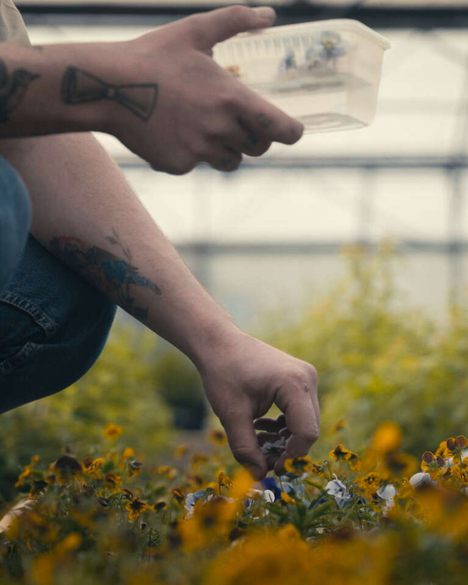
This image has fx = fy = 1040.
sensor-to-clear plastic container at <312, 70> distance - 74.1 cm.
